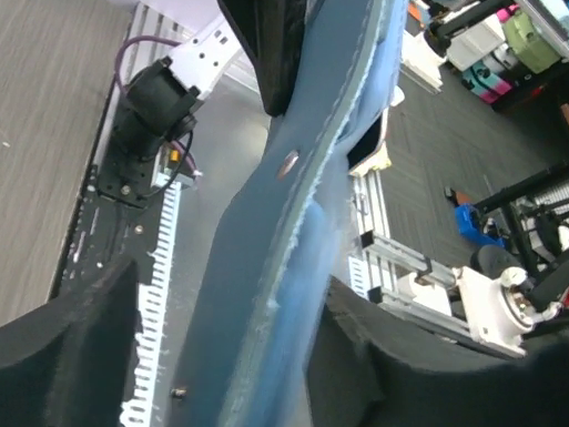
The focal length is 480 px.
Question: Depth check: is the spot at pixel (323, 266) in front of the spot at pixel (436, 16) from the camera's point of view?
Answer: Yes

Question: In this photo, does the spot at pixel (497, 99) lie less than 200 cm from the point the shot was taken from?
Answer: No

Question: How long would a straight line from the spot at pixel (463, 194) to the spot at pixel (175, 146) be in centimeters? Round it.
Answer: Close to 322 cm.

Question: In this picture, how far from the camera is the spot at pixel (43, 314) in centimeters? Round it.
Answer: It's about 9 cm away.

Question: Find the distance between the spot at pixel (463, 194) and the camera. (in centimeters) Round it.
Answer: Roughly 360 cm from the viewpoint.

